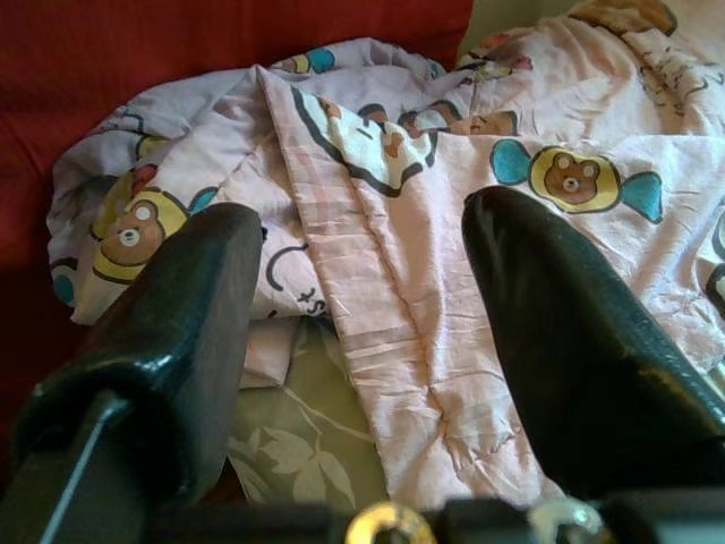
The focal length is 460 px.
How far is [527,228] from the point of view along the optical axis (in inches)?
2.90

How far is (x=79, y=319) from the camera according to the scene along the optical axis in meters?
0.257

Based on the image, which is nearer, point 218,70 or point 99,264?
point 99,264

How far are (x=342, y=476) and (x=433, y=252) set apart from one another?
12.9 cm

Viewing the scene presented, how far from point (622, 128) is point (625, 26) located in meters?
0.198

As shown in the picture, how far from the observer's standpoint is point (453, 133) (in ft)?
1.159

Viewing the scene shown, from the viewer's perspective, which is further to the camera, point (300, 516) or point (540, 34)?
point (540, 34)

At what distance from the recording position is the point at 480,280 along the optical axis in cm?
9.5

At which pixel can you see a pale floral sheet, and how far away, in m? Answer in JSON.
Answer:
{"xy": [306, 453], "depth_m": 0.240}

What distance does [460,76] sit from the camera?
45.9 cm

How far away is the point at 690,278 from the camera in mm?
266

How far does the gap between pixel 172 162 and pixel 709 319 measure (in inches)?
12.45

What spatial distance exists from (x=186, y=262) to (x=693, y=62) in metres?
0.520

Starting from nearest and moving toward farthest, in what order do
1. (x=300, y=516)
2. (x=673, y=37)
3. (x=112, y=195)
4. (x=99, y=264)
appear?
(x=300, y=516) → (x=99, y=264) → (x=112, y=195) → (x=673, y=37)

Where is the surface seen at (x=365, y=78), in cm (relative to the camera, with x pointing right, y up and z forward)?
(-0.1, 15.9, 38.7)

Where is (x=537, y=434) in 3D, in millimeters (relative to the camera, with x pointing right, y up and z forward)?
(28, -28, 74)

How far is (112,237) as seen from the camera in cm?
23.8

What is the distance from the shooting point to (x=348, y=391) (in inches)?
9.52
